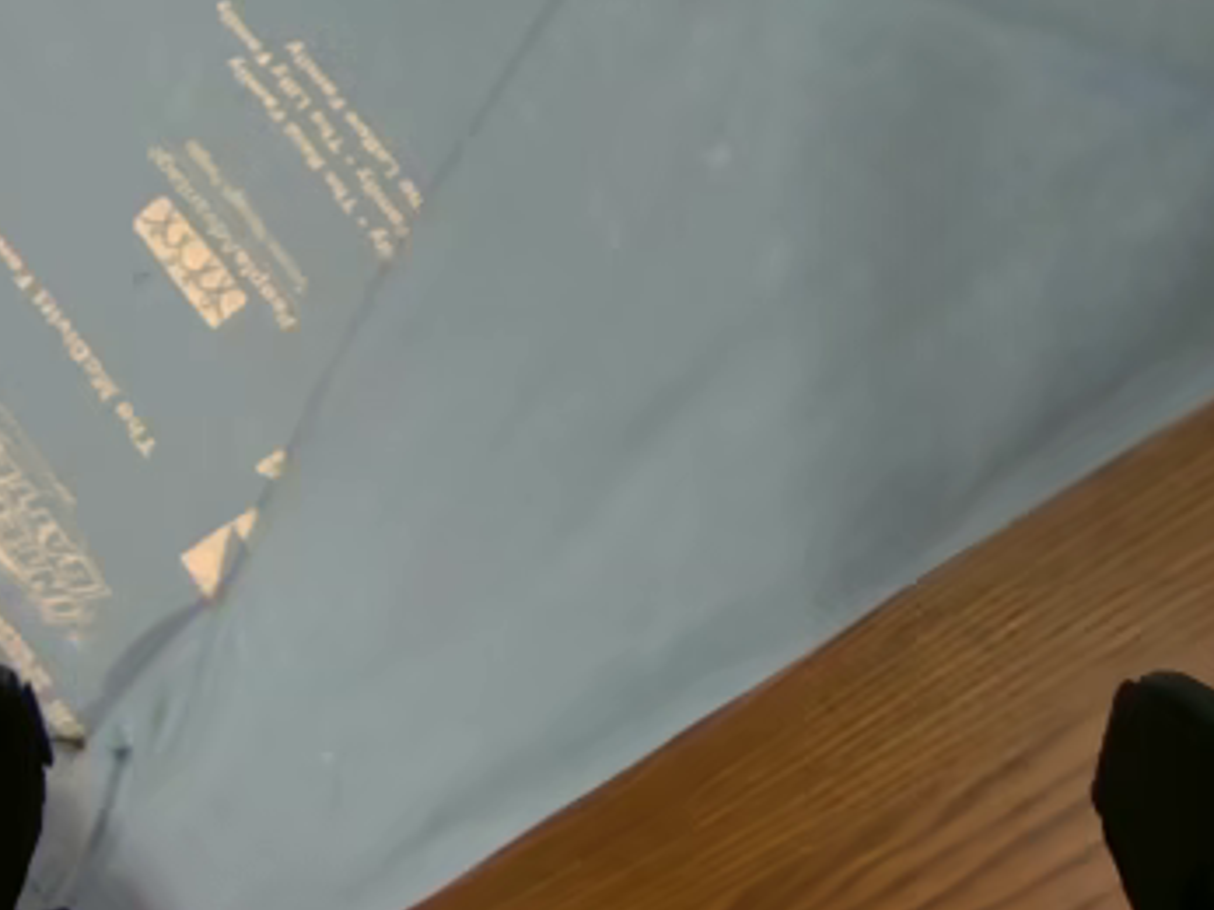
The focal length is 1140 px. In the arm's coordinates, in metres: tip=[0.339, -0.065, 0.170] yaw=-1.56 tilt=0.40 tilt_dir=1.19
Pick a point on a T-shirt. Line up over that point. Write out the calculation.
T-shirt: pixel (460, 162)
Spot straight below the gripper: (869, 267)
Gap right in the image ≈ -0.103 m
Gap up in the image ≈ 0.017 m
Image right, in the arm's axes = (cos(yaw), sin(yaw)) = (cos(-1.56), sin(-1.56)) = (0.011, -1.000)
Image up, in the arm's axes = (-sin(yaw), cos(yaw)) = (1.000, 0.011)
Move = gap right · image right + gap up · image up = -0.103 · (0.011, -1.000) + 0.017 · (1.000, 0.011) = (0.016, 0.103) m
Goal = tip + move = (0.339, -0.065) + (0.016, 0.103) = (0.355, 0.038) m
Length of the move = √(0.016² + 0.103²) = 0.104 m
Lined up before moving (within 0.02 m)? 0.104 ≥ 0.02, so no
